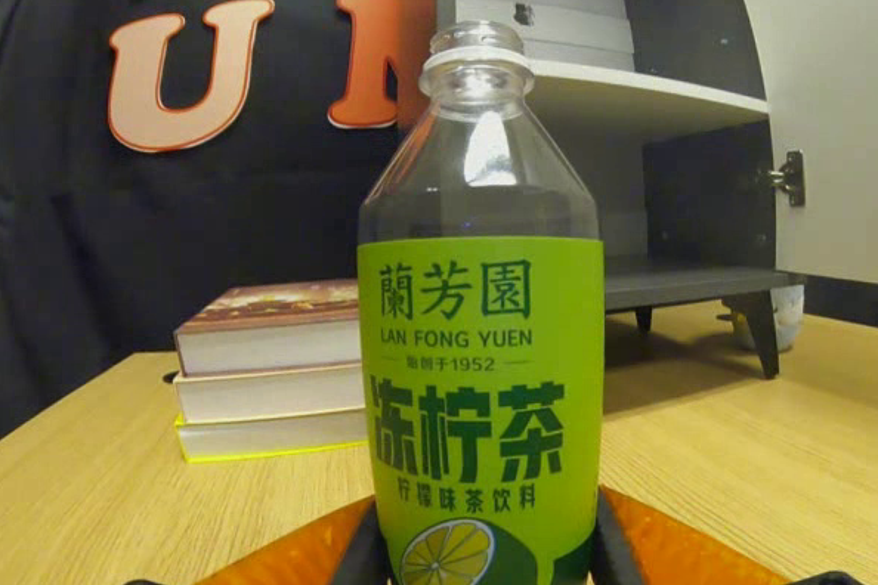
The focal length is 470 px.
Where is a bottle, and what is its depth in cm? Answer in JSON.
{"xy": [478, 220], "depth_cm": 9.3}
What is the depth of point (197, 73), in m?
0.627
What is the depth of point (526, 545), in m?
0.093
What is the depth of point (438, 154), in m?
0.103
